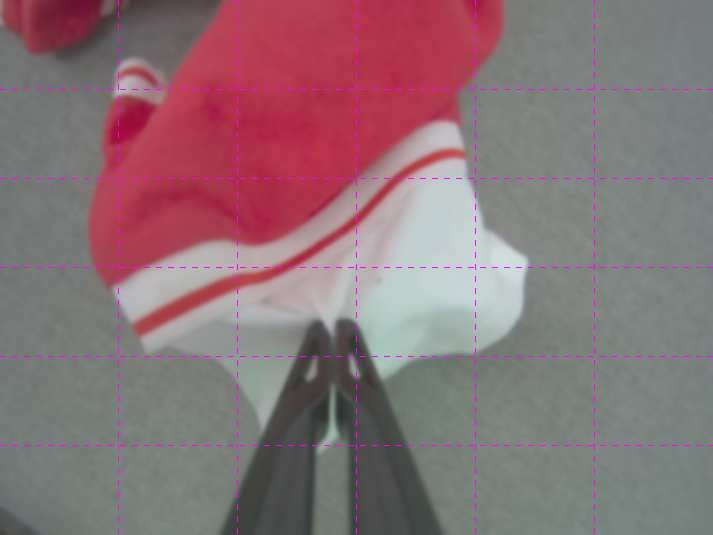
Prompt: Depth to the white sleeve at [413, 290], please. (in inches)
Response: about 4.8in

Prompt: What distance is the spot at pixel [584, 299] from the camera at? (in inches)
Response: about 7.2in

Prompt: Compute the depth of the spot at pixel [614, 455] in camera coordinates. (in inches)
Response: about 7.4in

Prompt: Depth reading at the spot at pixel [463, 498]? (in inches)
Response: about 6.8in

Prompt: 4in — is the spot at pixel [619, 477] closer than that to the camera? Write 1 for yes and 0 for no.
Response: 0

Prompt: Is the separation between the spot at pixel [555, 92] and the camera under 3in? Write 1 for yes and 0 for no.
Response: 0

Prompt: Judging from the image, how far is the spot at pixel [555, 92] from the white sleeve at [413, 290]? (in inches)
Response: about 5.4in

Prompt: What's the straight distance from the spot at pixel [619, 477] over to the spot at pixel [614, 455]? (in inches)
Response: about 0.5in

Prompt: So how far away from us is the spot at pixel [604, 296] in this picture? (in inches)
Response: about 7.3in

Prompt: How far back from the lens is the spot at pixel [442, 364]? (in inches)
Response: about 6.7in

